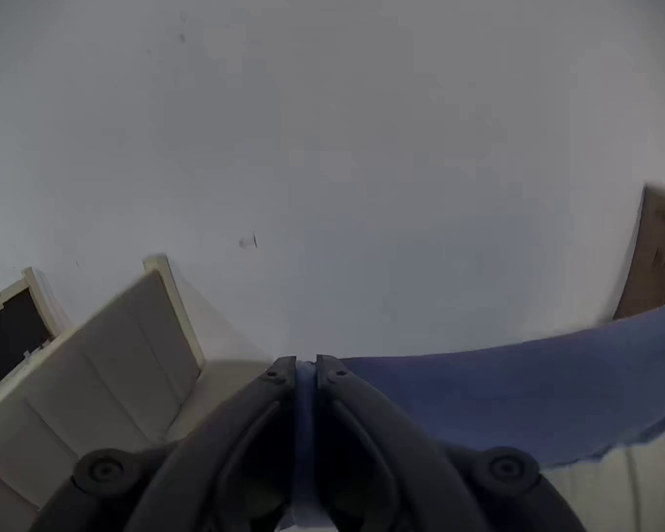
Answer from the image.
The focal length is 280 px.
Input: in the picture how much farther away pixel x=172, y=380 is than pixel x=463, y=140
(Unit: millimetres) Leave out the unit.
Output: 114
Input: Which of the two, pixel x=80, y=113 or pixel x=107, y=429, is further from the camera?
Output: pixel x=80, y=113
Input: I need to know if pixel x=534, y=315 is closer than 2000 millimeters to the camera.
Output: yep
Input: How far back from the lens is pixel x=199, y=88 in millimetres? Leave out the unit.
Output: 494
